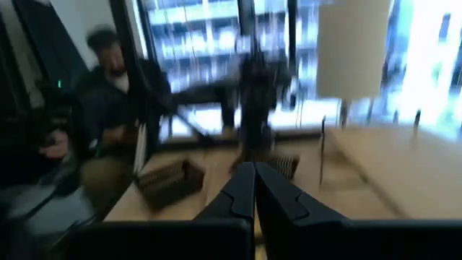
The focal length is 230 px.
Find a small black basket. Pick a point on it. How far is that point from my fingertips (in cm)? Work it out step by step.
Where the fingertips would meet: pixel (258, 169), depth ~ 10.9 cm
Small black basket: pixel (174, 181), depth ~ 57.5 cm
Forward = object depth - fingertip depth = 57.5 - 10.9 = 46.6 cm
Right of the fingertips ~ -16.3 cm
Down from the fingertips ~ 11.0 cm
Distance = sqrt(forward**2 + right**2 + down**2) = sqrt(46.6**2 + (-16.3)**2 + 11.0**2) = 50.6 cm
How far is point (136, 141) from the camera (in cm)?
84.4
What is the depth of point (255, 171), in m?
0.09
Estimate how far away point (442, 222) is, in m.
0.04
